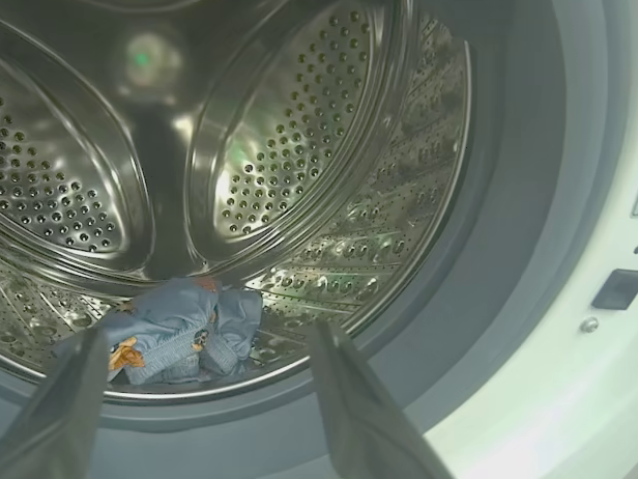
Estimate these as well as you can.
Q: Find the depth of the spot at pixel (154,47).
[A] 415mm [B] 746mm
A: [A]
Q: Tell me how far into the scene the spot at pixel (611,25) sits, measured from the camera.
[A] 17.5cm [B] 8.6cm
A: [A]
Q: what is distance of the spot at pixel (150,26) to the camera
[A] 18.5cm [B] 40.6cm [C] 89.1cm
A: [B]
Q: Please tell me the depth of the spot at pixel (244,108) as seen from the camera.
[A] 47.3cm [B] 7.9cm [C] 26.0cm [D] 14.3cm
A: [A]
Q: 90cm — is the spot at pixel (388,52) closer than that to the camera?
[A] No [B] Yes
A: [B]
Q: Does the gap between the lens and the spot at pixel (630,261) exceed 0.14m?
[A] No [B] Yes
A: [B]
